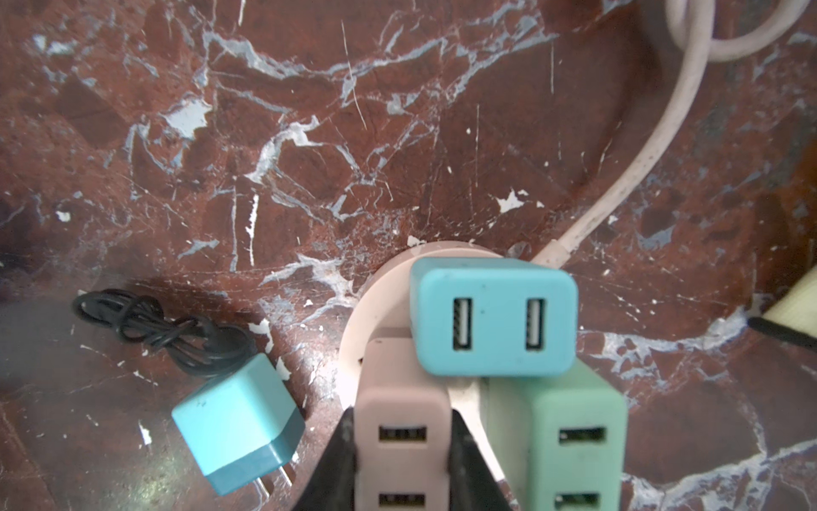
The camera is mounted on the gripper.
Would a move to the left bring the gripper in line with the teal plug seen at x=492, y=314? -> No.
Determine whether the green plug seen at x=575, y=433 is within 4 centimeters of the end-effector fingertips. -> No.
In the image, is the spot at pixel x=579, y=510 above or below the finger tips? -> Below.
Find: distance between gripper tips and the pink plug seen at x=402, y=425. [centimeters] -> Approx. 1.6 centimeters.
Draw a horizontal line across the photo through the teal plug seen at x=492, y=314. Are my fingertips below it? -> Yes.
